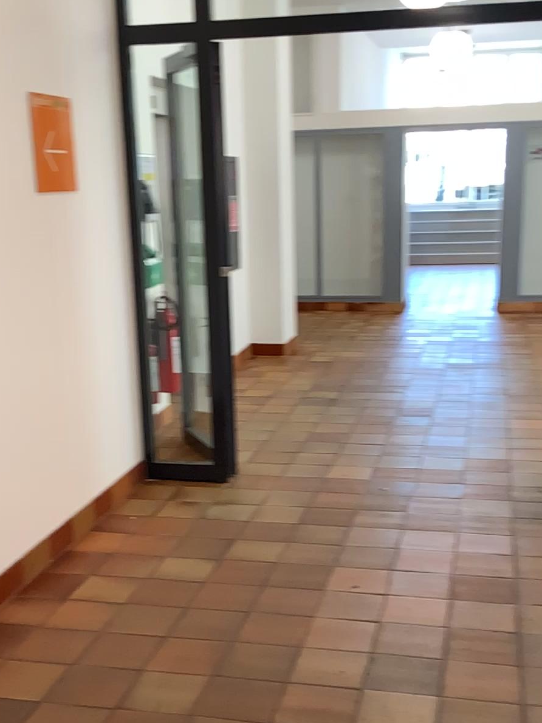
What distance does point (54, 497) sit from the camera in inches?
171

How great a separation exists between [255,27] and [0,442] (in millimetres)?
2451

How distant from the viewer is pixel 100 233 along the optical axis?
483 centimetres

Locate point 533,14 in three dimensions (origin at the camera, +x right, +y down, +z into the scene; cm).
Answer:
(121, -160, 456)

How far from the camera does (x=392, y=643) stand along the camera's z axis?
337 cm

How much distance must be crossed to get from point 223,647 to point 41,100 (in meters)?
2.40

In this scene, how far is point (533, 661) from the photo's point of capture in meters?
3.21

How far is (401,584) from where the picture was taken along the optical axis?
3873 millimetres

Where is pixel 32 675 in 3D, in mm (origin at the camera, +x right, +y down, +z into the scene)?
(-806, 1058, 3214)

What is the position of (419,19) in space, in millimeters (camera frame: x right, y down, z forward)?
(718, -1651, 4775)

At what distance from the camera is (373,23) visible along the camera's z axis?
477 cm

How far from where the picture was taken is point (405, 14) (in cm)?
477

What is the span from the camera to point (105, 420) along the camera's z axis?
4.88m

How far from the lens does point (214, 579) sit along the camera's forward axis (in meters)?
3.98
